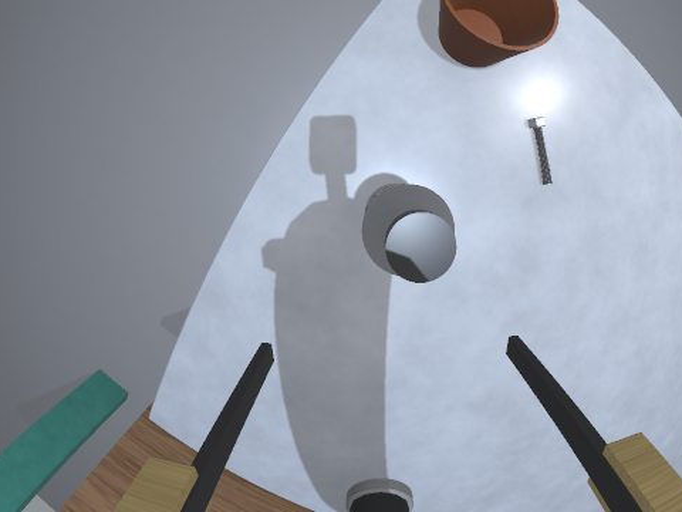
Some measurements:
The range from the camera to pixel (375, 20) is 24.8 cm.
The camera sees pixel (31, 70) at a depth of 91.8 cm.
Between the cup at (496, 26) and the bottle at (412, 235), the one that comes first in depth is the bottle.
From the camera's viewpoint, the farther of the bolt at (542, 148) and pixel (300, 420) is pixel (300, 420).
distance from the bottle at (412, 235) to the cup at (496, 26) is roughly 25.4 cm
